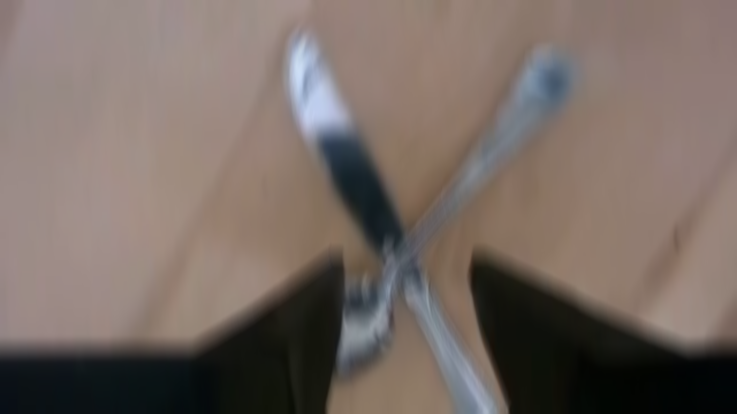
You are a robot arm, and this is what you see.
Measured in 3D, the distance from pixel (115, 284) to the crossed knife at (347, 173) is 11 centimeters.
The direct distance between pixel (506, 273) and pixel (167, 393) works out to 8 centimeters.
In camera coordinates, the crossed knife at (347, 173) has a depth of 15 centimeters.
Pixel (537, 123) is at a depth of 16 centimeters.
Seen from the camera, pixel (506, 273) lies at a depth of 9 centimeters.
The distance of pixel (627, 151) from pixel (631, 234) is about 4 centimeters.
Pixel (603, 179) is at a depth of 16 centimeters.
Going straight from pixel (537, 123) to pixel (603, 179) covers 4 centimeters.
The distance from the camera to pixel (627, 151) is 16 centimeters.
